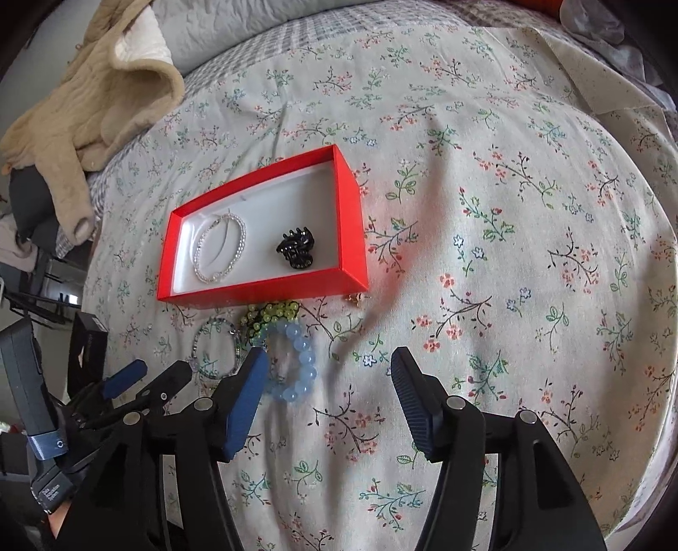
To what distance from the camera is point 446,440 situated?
64mm

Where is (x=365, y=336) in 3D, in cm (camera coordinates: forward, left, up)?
(17.8, -2.3, -3.4)

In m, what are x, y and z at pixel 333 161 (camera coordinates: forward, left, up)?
(0.172, -0.001, 0.090)

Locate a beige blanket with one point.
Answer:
(85, 98)

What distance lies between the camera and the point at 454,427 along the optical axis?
0.07 metres

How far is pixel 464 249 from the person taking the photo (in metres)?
0.17

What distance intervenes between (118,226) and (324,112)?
0.46 m

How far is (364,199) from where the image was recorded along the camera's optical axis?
8.30 inches

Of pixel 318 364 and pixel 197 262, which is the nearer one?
pixel 318 364

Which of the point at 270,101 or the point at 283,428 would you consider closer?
the point at 283,428

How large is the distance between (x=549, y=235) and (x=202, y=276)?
29.1 cm

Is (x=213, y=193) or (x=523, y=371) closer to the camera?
(x=523, y=371)

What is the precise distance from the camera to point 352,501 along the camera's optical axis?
14.1 centimetres

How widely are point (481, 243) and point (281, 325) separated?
0.542ft

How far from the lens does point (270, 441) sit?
18.4 centimetres

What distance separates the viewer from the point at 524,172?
164 mm

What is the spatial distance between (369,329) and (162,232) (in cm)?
31.0

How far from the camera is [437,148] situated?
7.59 inches
